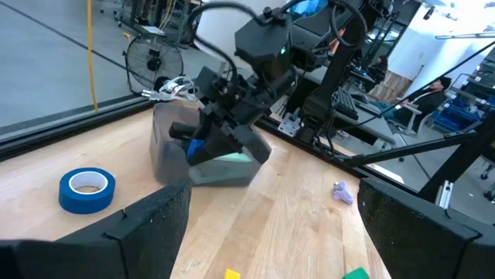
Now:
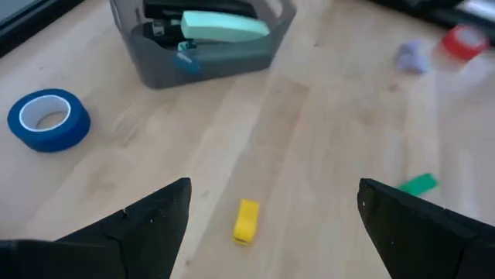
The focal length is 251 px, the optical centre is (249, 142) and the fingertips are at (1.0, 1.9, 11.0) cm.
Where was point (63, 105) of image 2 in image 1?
[102, 181]
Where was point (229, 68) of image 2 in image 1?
[221, 180]
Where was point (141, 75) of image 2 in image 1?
[156, 172]
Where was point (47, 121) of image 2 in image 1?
[83, 190]
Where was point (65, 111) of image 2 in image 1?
[101, 186]
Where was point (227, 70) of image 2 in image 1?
[219, 180]
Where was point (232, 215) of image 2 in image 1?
out of view
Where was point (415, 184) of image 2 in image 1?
[353, 276]
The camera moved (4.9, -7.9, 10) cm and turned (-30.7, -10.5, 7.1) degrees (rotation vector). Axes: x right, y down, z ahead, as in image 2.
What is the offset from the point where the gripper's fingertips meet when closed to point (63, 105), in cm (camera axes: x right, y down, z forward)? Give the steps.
In image 1: (102, 181)
Lens distortion: small
Corrected for the turn = (102, 181) rotated by (30.7, 10.5, -7.1) degrees = (151, 59)
Shift in x = 151 - 63 = 88 px
Pixels from centre = 151 - 249 = -98 px
Depth = (focal length · move right - pixels from centre · move ahead) / shift = (251 · 4.9 - (-98) · 10) / 88 = (1229.9 - (-980)) / 88 = 2209.9 / 88 = 25.1 cm
Right of the camera ≈ -18.9 cm
Down from the camera ≈ -3.8 cm
From the fingertips = (right, down, depth) - fingertips = (-18.9, -3.8, 25.1) - (1.0, 1.9, 11.0) = (-19.9, -5.7, 14.1) cm
Between the fingers? no
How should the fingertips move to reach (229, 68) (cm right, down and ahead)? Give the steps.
In image 1: (221, 180)
Lens distortion: small
Corrected for the turn = (221, 180) rotated by (30.7, 10.5, -7.1) degrees = (264, 41)
Shift in x = 264 - 229 = 35 px
Pixels from centre = 264 - 249 = 15 px
Depth = (focal length · move right - pixels from centre · move ahead) / shift = (251 · 4.9 - 15 · 10) / 35 = (1229.9 - 150) / 35 = 1079.9 / 35 = 30.9 cm
Right of the camera = (x - centre x) · depth / focal length = (229 - 249) · 30.9 / 251 = -2.5 cm
Down from the camera = (y - centre y) · depth / focal length = (68 - 142) · 30.9 / 251 = -9.1 cm
From the fingertips = (right, down, depth) - fingertips = (-2.5, -9.1, 30.9) - (1.0, 1.9, 11.0) = (-3.5, -11.0, 19.9) cm
Between the fingers? no
